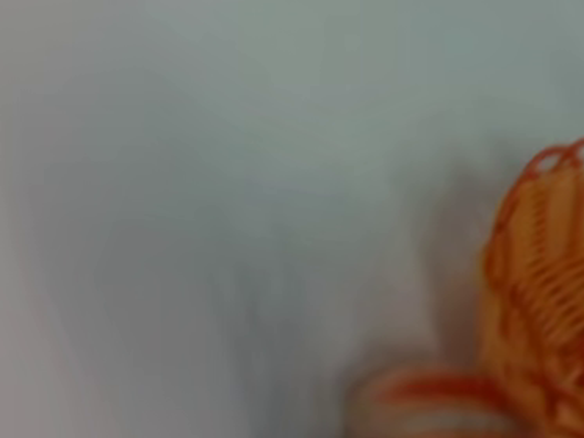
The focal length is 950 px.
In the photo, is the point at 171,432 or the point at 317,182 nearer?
the point at 171,432

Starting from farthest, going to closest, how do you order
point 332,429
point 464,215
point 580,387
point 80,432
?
point 464,215, point 580,387, point 332,429, point 80,432

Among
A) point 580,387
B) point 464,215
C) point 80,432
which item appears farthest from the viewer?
point 464,215

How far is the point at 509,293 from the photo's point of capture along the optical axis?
29.5 centimetres

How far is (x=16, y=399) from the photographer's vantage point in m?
0.245

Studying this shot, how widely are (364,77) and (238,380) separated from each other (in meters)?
0.148

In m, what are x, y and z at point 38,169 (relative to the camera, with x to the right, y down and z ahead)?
(-0.073, -0.014, 0.281)

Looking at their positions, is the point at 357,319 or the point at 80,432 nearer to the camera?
the point at 80,432

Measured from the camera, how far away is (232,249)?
302 mm

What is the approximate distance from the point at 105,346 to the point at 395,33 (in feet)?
0.666

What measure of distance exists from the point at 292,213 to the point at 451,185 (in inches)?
3.21

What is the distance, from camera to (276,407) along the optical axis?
28.3 cm

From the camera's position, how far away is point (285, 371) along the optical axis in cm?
29.0

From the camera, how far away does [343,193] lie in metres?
0.340

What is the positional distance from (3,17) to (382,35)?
0.162 m

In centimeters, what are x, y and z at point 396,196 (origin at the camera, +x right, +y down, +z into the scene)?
(3.9, -0.8, 35.3)

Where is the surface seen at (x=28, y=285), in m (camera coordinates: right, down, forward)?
(-0.070, 0.018, 0.262)

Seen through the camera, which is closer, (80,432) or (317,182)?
(80,432)

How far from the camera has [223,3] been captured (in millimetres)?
356

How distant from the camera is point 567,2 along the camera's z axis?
1.626ft

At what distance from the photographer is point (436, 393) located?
0.276 m

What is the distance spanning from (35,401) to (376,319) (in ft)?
0.384

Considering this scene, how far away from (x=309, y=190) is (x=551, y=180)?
0.089 metres
